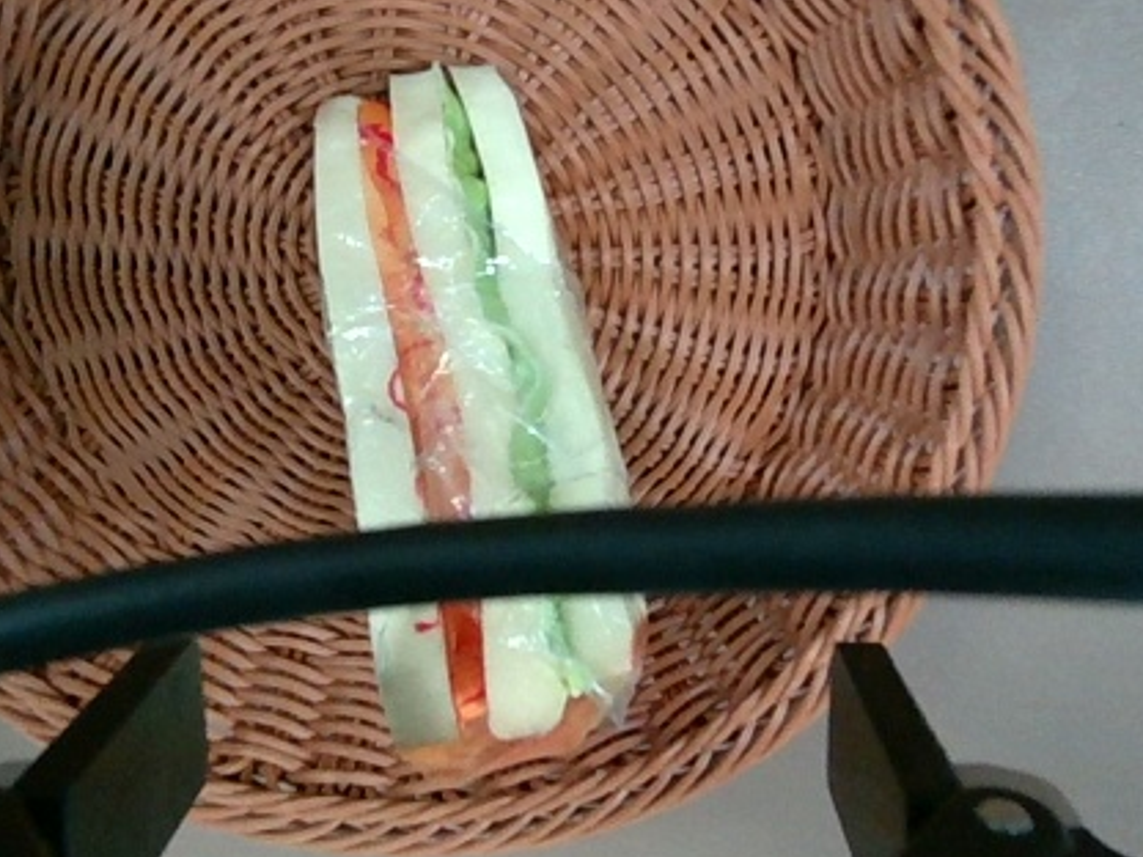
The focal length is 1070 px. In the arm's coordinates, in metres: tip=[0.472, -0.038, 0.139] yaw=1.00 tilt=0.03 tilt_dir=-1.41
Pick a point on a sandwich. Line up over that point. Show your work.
Sandwich: pixel (468, 440)
Where the gripper would land: (533, 609)
Error right in the picture ≈ -0.014 m
Error up in the picture ≈ 0.022 m
Picture right, in the arm's axes = (cos(yaw), sin(yaw)) = (cos(1.00), sin(1.00)) = (0.540, 0.841)
Picture up, in the arm's axes = (-sin(yaw), cos(yaw)) = (-0.841, 0.540)
Move = error right × picture right + error up × picture up = -0.014 × (0.540, 0.841) + 0.022 × (-0.841, 0.540) = (-0.026, 0.000) m
Target = tip + move = (0.472, -0.038) + (-0.026, 0.000) = (0.446, -0.038) m
Length of the move = √((-0.026)² + 0.000²) = 0.026 m
Lined up before the move (within 0.02 m)? 0.026 ≥ 0.02, so no
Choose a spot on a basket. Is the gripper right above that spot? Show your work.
Basket: pixel (50, 56)
Where the gripper would land: (533, 609)
Error right in the picture ≈ -0.129 m
Error up in the picture ≈ 0.099 m
Picture right, in the arm's axes = (cos(yaw), sin(yaw)) = (cos(1.00), sin(1.00)) = (0.540, 0.841)
Picture up, in the arm's axes = (-sin(yaw), cos(yaw)) = (-0.841, 0.540)
Move = error right × picture right + error up × picture up = -0.129 × (0.540, 0.841) + 0.099 × (-0.841, 0.540) = (-0.153, -0.055) m
Target = tip + move = (0.472, -0.038) + (-0.153, -0.055) = (0.319, -0.093) m
Length of the move = √((-0.153)² + (-0.055)²) = 0.163 m
Lined up (within 0.02 m)? 0.163 ≥ 0.02, so no
